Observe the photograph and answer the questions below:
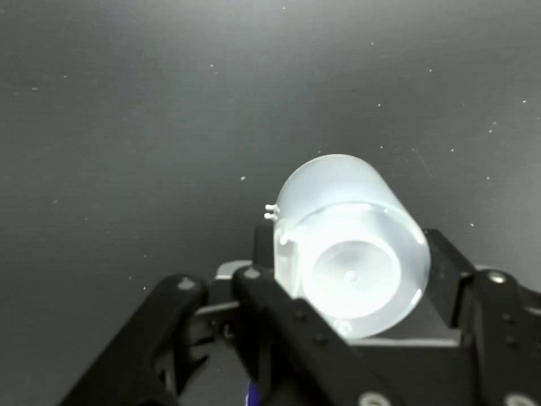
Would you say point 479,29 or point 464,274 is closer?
point 464,274

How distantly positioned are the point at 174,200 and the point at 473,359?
234mm

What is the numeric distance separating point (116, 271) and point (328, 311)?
0.215 metres

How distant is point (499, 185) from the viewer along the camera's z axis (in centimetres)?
27.6

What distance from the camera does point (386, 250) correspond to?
0.482ft

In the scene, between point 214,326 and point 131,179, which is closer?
point 214,326

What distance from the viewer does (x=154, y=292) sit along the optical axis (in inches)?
4.38

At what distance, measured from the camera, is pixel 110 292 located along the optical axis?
32.6 centimetres

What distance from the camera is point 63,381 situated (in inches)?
14.35

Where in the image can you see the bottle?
[252,396]

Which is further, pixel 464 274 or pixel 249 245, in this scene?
pixel 249 245

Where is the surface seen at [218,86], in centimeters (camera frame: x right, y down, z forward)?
(-3.3, -7.3, 26.1)

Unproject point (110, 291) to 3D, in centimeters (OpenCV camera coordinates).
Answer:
(-12.5, 6.9, 32.5)

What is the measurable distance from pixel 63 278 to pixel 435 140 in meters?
0.291

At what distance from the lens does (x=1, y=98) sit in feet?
0.893

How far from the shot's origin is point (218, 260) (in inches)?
12.15

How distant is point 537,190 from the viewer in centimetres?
27.5

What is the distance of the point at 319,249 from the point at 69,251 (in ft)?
0.783
